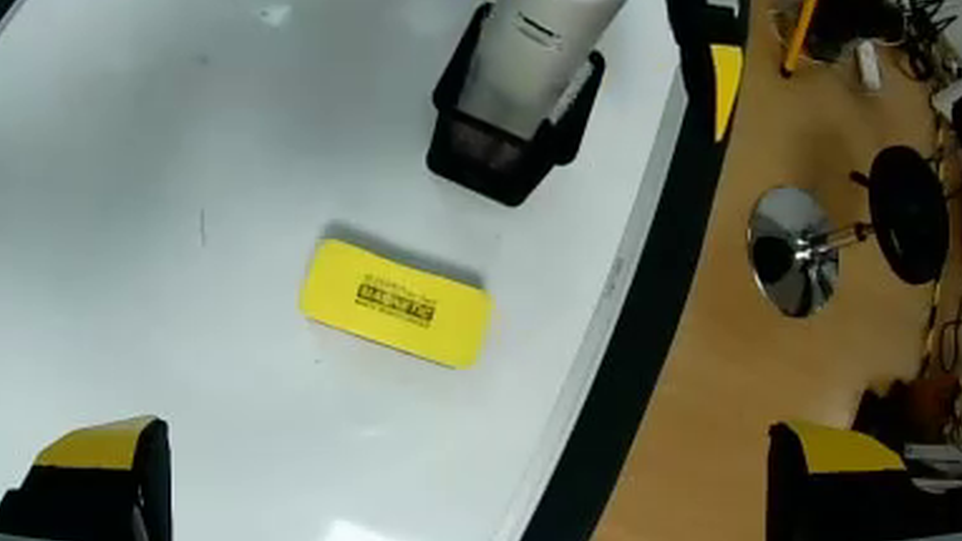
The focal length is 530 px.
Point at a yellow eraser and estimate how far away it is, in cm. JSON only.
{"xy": [431, 315], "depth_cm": 30.4}
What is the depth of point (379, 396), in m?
0.310
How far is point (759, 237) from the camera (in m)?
1.295
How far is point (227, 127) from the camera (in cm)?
34.2
